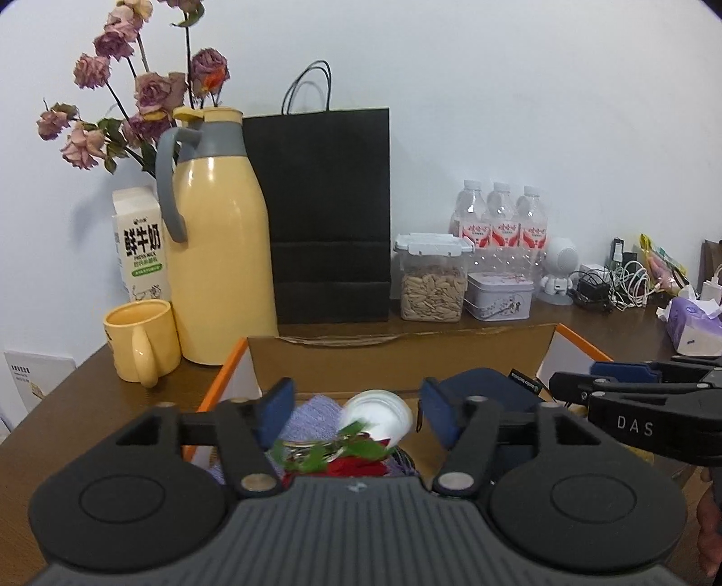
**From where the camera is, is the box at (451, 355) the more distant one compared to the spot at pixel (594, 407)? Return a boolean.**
True

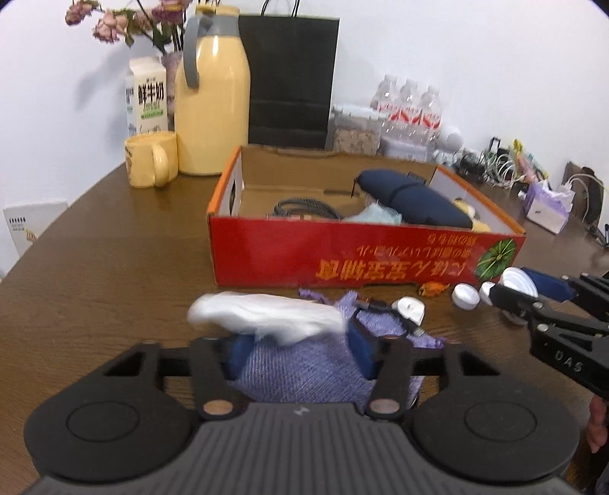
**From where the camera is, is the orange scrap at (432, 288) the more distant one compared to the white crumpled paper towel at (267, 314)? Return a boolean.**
True

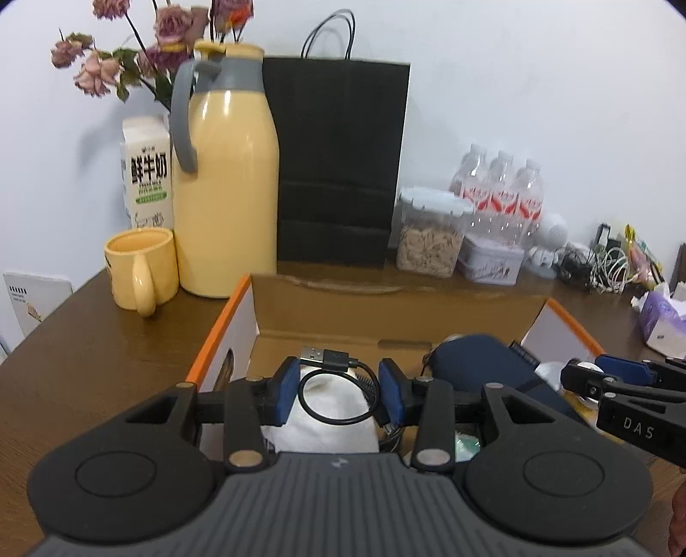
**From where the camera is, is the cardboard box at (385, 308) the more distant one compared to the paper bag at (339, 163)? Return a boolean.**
False

